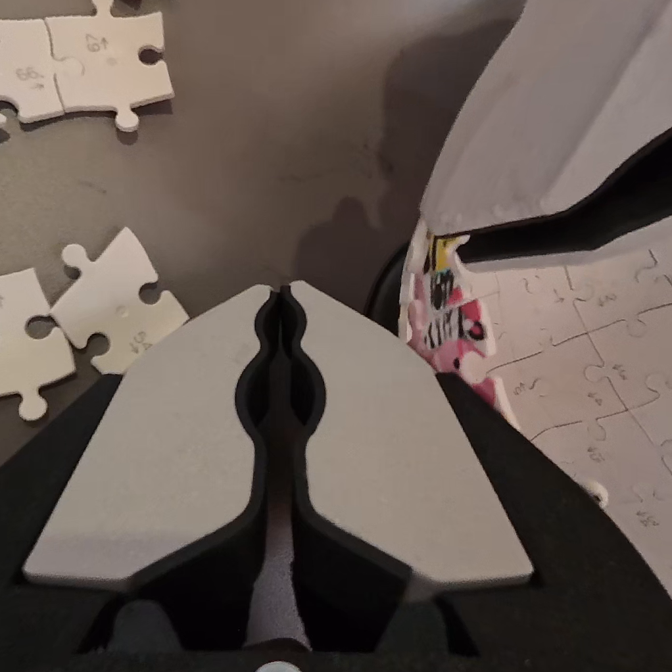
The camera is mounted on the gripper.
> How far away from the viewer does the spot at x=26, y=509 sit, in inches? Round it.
about 3 inches
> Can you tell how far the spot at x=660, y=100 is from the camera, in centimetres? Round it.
about 7 centimetres
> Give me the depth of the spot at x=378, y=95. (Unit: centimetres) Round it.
about 18 centimetres
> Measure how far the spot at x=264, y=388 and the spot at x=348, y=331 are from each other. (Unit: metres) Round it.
about 0.02 metres
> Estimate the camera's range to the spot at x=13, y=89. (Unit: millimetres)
about 119 millimetres
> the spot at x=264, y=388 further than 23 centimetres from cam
no
